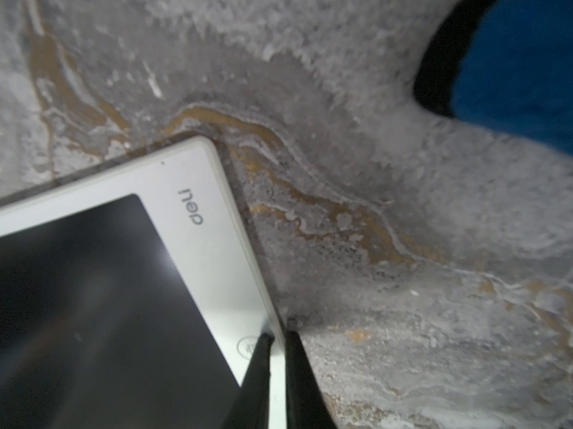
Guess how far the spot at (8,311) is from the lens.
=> 8.4 cm
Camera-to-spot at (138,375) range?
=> 10.1 cm
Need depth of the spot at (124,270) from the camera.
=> 7.5 cm
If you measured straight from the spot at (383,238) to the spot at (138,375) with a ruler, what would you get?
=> 11.1 cm
